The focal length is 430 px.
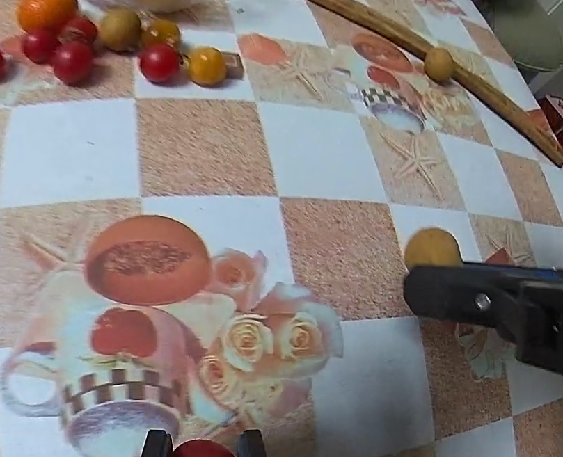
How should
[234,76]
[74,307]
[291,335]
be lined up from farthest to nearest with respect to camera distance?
[234,76]
[291,335]
[74,307]

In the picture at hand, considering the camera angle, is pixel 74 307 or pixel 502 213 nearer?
pixel 74 307

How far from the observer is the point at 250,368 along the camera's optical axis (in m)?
0.167

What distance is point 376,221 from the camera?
0.226 meters

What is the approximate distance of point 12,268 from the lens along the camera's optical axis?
0.494 ft

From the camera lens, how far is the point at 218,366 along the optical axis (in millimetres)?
163

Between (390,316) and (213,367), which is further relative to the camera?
(390,316)

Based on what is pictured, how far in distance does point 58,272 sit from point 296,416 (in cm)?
11.6

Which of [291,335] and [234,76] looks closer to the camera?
[291,335]

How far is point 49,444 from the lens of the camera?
0.414ft

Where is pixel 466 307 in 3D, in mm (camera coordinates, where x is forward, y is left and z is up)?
(129, -61, -22)

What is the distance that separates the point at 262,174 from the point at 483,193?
16.2cm

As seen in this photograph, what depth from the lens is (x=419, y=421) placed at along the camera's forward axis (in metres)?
0.185

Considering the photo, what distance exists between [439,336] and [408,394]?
3.8 centimetres

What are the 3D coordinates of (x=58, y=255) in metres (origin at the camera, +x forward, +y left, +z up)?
(0.160, 0.091, -0.008)

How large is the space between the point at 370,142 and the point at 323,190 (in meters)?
0.055

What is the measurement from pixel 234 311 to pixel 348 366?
0.057 meters

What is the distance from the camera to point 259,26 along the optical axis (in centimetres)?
27.3

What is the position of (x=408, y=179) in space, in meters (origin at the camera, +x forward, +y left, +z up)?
(0.251, -0.077, 0.032)

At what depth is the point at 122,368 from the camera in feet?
0.490

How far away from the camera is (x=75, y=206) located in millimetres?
172

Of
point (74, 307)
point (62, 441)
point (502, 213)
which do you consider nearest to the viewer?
point (62, 441)

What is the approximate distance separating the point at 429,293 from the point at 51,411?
145 mm
